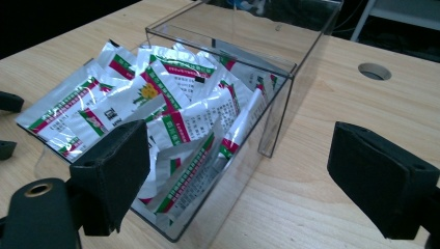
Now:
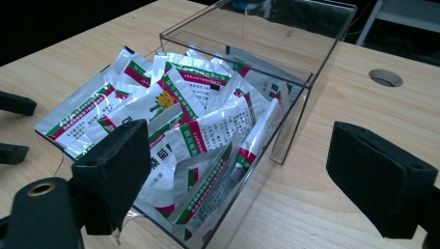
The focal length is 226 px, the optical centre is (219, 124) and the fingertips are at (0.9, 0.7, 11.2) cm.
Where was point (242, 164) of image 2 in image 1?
[224, 154]
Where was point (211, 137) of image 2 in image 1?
[195, 128]
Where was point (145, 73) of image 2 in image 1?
[131, 66]
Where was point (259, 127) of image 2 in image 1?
[242, 117]
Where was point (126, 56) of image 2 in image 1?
[110, 50]
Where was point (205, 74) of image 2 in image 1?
[191, 66]
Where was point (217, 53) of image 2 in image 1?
[203, 46]
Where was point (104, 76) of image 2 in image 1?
[87, 69]
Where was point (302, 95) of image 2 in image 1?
[285, 86]
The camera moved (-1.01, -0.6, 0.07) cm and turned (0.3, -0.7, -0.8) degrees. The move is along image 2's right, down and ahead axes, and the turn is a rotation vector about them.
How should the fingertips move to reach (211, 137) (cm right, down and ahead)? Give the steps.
Match in image 1: (195, 128)
Lens distortion: small
With the camera's turn undone = (195, 128) rotated by (-0.3, 0.7, 0.8) degrees = (198, 129)
Parallax in x = 198 − 211 = -13 px
Pixels from centre = 198 − 219 = -21 px
Depth = (focal length × move right − pixels from centre × move ahead) / parallax = (226 × (-1.01) − (-21) × 0.07) / (-13) = (-228.26 − (-1.47)) / (-13) = -226.79 / (-13) = 17.4 cm
Right of the camera = (x − centre x) × depth / focal length = (211 − 219) × 17.4 / 226 = -0.6 cm
Down from the camera = (y − centre y) × depth / focal length = (137 − 124) × 17.4 / 226 = 1.0 cm
From the fingertips = (right, down, depth) − fingertips = (-0.6, 1.0, 17.4) − (0.9, 0.7, 11.2) = (-1.5, 0.3, 6.2) cm
Between the fingers? no
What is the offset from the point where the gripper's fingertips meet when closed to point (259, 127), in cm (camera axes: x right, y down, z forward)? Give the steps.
Match in image 1: (242, 117)
Lens distortion: small
With the camera's turn undone = (242, 117) rotated by (-0.3, 0.7, 0.8) degrees = (245, 119)
Parallax in x = 245 − 259 = -14 px
Pixels from centre = 245 − 219 = 26 px
Depth = (focal length × move right − pixels from centre × move ahead) / parallax = (226 × (-1.01) − 26 × 0.07) / (-14) = (-228.26 − 1.82) / (-14) = -230.08 / (-14) = 16.4 cm
Right of the camera = (x − centre x) × depth / focal length = (259 − 219) × 16.4 / 226 = 2.9 cm
Down from the camera = (y − centre y) × depth / focal length = (127 − 124) × 16.4 / 226 = 0.2 cm
From the fingertips = (right, down, depth) − fingertips = (2.9, 0.2, 16.4) − (0.9, 0.7, 11.2) = (2.0, -0.5, 5.2) cm
Between the fingers? no
